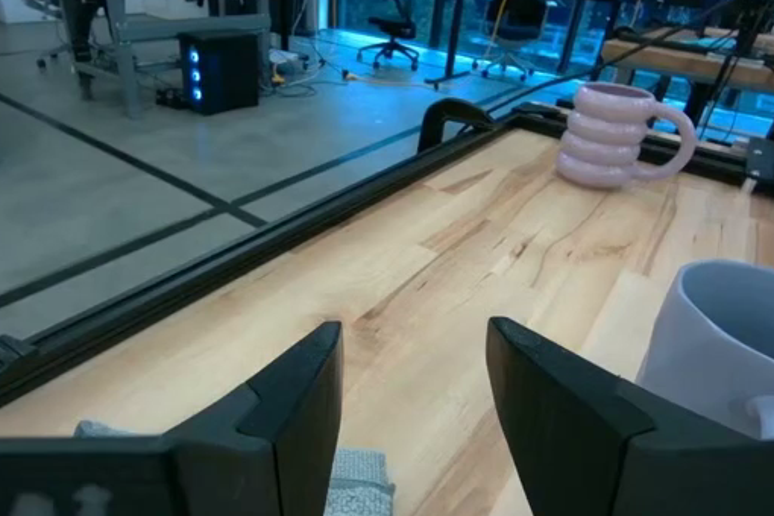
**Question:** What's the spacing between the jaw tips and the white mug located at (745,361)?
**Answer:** 159 millimetres

